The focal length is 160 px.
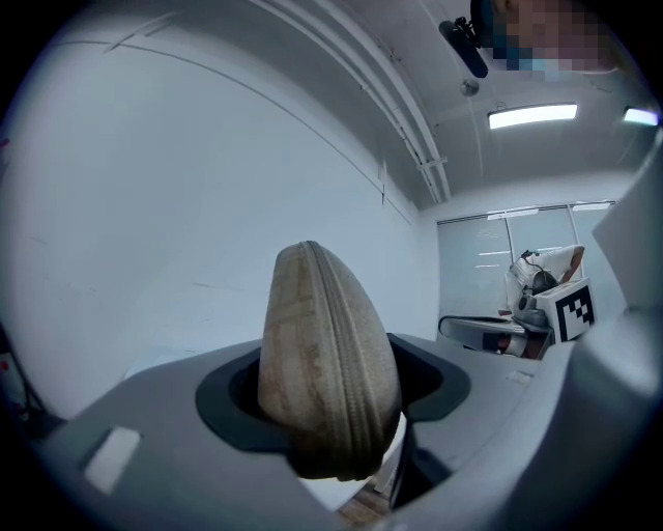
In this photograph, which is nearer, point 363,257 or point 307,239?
point 307,239

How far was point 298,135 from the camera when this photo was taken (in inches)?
30.53

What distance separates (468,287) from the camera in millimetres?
1698

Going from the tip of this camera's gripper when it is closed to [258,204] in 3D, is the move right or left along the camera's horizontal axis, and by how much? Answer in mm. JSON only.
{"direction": "left", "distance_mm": 335}

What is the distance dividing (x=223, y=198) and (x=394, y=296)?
1527mm

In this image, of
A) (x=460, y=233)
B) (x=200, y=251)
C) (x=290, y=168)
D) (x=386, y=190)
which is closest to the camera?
(x=200, y=251)

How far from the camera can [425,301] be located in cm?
201.2

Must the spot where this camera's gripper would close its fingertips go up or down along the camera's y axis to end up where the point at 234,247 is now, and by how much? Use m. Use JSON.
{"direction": "up", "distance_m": 0.116}

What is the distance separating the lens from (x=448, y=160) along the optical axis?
2.02m

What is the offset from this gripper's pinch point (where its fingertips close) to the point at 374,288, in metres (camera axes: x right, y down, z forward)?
(0.327, 0.153, 1.117)

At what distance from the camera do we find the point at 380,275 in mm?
1303

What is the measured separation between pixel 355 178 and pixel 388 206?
55.7 cm

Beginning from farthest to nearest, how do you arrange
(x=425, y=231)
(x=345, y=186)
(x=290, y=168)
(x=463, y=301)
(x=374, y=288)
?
(x=425, y=231), (x=463, y=301), (x=374, y=288), (x=345, y=186), (x=290, y=168)

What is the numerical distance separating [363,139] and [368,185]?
57.9 centimetres

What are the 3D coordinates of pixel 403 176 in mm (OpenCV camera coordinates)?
(1041, -1278, 2025)

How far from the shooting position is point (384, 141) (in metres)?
1.72

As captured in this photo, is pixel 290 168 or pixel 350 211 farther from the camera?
pixel 350 211

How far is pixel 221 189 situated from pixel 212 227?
0.16 metres

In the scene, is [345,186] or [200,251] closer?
[200,251]

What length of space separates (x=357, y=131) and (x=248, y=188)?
54.04 inches

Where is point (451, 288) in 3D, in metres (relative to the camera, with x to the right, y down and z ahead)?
(1.639, 0.356, 1.856)

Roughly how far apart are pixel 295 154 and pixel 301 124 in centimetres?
26.5

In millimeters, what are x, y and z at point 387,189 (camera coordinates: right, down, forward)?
(602, -812, 1570)

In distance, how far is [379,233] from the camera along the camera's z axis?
1.34 meters

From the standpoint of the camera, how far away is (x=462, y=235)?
1.86m

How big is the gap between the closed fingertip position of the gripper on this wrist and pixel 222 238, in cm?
61.3

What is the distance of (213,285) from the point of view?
49.2 centimetres
